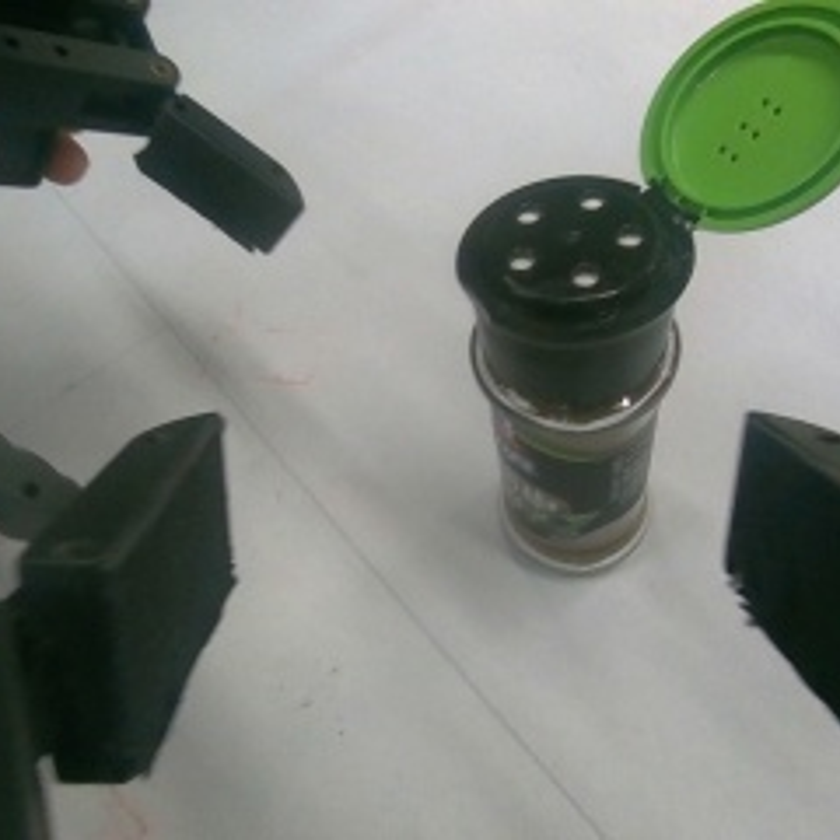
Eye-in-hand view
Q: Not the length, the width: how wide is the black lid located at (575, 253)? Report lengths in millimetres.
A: 39 mm
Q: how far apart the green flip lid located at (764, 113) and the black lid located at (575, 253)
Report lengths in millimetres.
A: 42 mm
